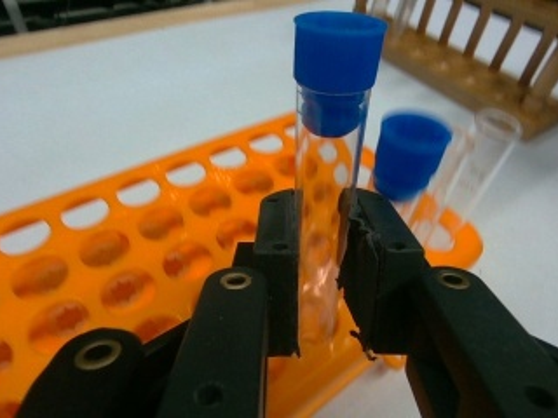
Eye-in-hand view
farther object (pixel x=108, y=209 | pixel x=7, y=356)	pixel x=108, y=209
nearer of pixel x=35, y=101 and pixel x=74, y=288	pixel x=74, y=288
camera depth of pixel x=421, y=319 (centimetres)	7.3
